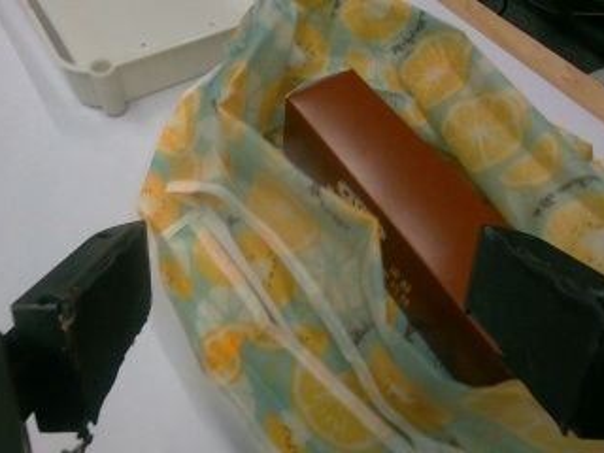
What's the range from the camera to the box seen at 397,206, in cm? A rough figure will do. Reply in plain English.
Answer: Measured from the camera, the box seen at 397,206 is 21 centimetres away.
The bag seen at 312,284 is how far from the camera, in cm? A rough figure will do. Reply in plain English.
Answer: The distance from the camera to the bag seen at 312,284 is 21 centimetres.
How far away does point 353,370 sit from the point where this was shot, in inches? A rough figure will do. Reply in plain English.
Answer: Point 353,370 appears at a camera distance of 8 inches.
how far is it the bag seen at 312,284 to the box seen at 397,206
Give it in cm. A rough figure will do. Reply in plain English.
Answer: The distance separating the bag seen at 312,284 and the box seen at 397,206 is roughly 6 centimetres.
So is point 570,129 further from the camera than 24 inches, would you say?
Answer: nope
